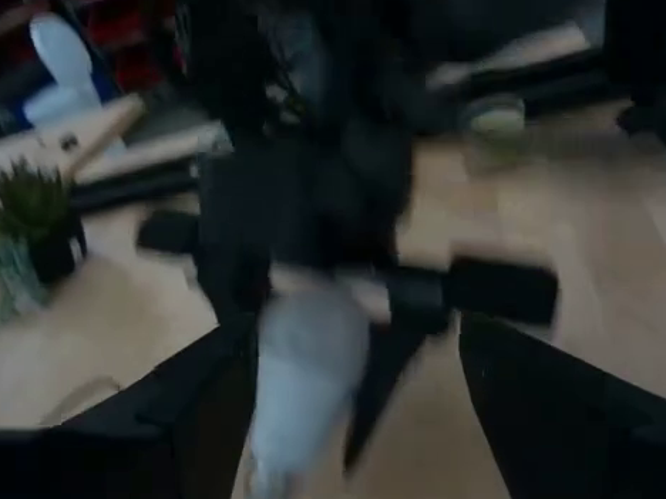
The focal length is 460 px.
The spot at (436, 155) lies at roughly 17.4 inches from the camera.
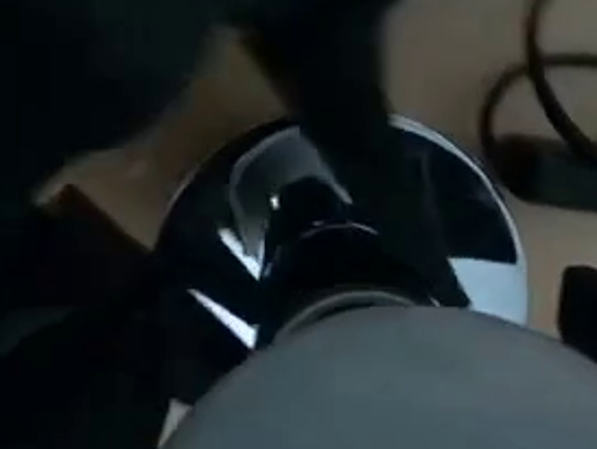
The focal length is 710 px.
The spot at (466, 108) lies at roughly 7.3 inches from the camera.
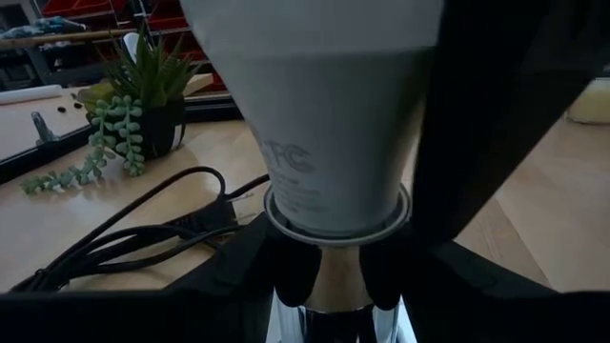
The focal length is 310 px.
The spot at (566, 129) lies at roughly 10.9 inches from the camera.
